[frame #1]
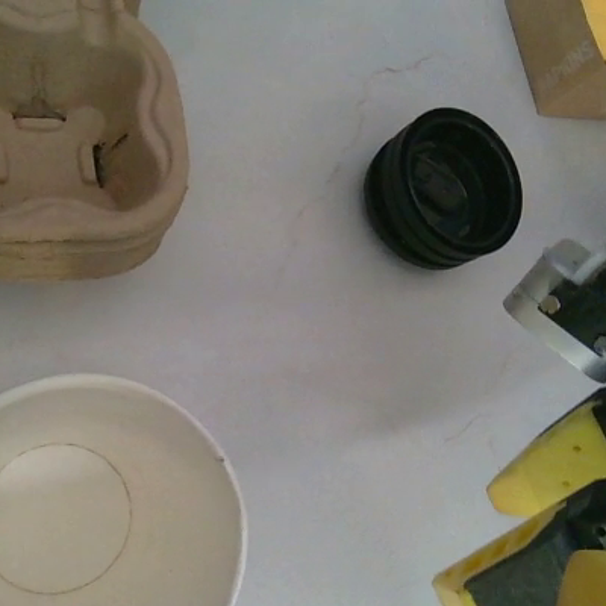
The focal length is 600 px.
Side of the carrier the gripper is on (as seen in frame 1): right
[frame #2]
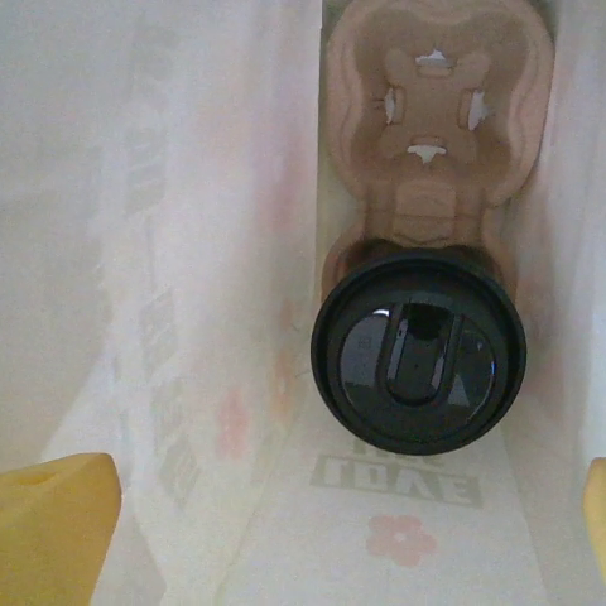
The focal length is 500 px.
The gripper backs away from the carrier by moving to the left.
